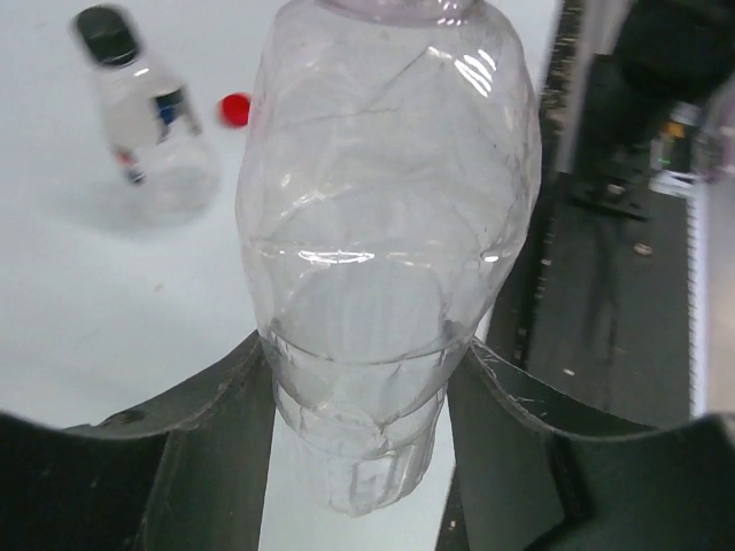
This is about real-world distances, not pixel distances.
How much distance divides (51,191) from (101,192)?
0.140 feet

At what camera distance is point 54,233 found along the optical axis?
36.0cm

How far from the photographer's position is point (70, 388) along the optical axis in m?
0.307

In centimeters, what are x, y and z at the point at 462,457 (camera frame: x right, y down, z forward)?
(2.4, 4.8, 12.0)

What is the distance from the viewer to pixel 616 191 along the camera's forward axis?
0.388 meters

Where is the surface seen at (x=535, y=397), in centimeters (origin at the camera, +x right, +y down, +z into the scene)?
(3.2, 2.3, 8.7)

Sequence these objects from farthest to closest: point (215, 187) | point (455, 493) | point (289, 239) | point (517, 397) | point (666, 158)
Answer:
point (666, 158) → point (215, 187) → point (455, 493) → point (289, 239) → point (517, 397)

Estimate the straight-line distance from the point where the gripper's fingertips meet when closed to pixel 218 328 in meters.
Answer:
0.213

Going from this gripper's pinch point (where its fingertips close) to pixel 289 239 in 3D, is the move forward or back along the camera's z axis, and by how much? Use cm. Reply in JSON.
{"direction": "back", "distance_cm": 2.0}

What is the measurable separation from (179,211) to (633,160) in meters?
0.401

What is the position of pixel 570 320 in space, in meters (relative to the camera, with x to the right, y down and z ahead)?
(0.151, 0.032, 0.341)

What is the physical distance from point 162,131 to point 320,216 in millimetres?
211

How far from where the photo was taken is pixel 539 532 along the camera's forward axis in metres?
0.072

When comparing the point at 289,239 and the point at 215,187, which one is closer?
the point at 289,239

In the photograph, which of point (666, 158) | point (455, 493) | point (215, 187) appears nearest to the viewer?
point (455, 493)

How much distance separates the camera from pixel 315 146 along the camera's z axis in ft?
0.436

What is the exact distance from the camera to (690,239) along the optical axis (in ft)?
1.236

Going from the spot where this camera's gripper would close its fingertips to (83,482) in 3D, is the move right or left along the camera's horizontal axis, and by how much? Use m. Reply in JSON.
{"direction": "left", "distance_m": 0.030}

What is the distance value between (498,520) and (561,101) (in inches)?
18.14

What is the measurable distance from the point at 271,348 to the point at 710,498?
10.4 cm

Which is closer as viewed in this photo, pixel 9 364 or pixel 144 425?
pixel 144 425

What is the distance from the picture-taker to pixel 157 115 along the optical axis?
27.8 centimetres

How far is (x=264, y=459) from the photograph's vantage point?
0.392ft

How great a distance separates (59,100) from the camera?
0.423 m

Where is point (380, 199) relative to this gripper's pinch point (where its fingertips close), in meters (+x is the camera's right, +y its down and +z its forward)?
(0.005, -0.041, -0.019)

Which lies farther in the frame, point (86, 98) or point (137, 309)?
point (86, 98)

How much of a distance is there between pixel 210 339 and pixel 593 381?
278mm
